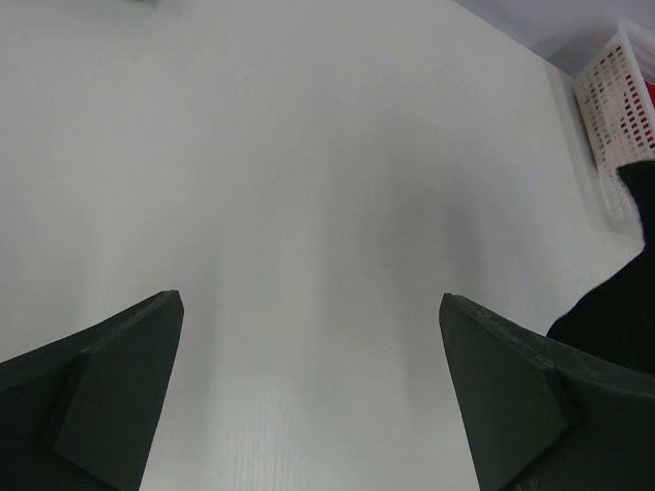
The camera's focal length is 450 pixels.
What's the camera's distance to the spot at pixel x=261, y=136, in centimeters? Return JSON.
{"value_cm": 37.3}
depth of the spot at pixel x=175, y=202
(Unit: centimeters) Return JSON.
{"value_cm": 31.4}
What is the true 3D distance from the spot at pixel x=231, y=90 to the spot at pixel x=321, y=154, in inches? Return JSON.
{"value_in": 3.7}
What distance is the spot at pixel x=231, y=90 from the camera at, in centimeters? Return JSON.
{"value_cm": 37.2}
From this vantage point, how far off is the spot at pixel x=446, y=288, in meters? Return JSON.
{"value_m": 0.433}
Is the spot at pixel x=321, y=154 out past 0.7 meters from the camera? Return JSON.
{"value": false}
